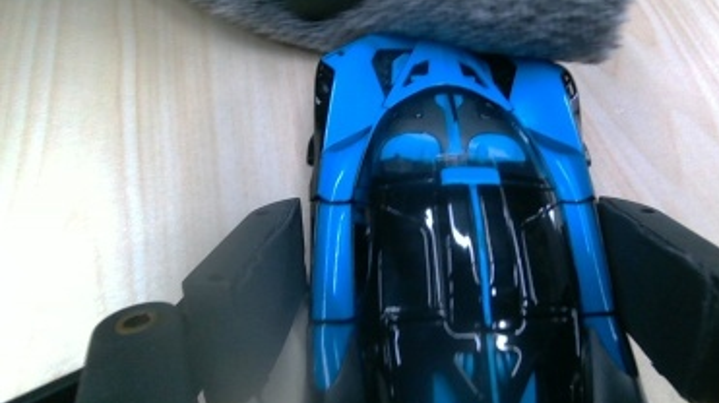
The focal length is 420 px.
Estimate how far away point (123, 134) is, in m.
0.12
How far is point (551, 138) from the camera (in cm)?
8.8
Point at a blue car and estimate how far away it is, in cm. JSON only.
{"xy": [469, 340], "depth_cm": 6.5}
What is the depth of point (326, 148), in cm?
8.6
